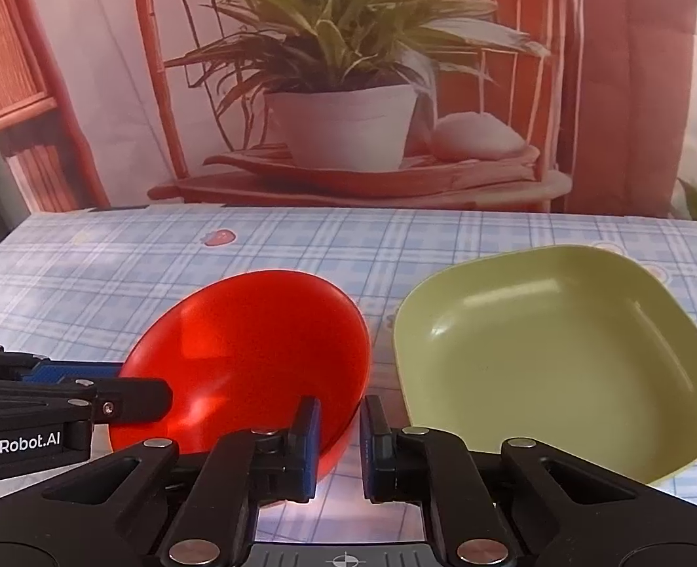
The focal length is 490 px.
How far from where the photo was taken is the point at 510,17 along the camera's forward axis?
1.155 ft

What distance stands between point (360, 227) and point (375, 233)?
16mm

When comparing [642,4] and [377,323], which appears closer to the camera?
[377,323]

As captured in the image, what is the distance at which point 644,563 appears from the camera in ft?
0.155

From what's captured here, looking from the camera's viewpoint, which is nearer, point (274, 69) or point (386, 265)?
point (386, 265)

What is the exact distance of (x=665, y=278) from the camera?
266 mm

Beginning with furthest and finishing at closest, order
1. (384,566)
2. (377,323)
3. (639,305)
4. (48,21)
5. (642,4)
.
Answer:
(48,21), (642,4), (377,323), (639,305), (384,566)

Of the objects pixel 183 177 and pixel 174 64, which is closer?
pixel 174 64

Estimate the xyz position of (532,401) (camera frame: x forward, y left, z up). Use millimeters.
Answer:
(217, -88, -56)

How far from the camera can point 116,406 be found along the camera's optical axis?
0.171 meters

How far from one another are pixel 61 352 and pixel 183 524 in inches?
11.86

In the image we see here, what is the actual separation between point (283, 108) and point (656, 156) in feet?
1.217

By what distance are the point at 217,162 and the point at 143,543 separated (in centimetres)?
50.1

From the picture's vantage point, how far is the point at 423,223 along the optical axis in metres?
0.359

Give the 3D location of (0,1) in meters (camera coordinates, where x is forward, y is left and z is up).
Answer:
(0.404, 0.418, 0.344)

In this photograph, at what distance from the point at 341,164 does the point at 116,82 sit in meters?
0.273

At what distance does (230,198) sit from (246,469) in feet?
1.615

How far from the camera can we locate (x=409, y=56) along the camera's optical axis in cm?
39.4

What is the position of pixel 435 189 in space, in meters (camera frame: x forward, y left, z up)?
(0.474, -0.086, 0.093)

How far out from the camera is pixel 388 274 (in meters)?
0.314

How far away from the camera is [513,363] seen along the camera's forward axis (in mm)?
234

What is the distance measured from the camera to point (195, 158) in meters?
0.524

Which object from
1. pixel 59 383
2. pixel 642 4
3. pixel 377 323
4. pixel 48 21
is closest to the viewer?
pixel 59 383
